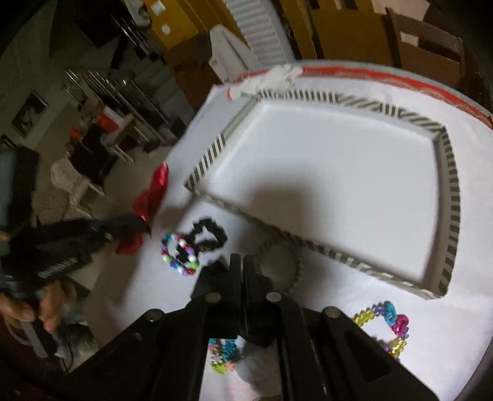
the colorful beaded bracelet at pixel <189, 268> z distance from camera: 9 inches
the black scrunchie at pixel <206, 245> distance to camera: 9 inches
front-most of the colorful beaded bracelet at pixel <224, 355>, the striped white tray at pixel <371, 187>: the colorful beaded bracelet
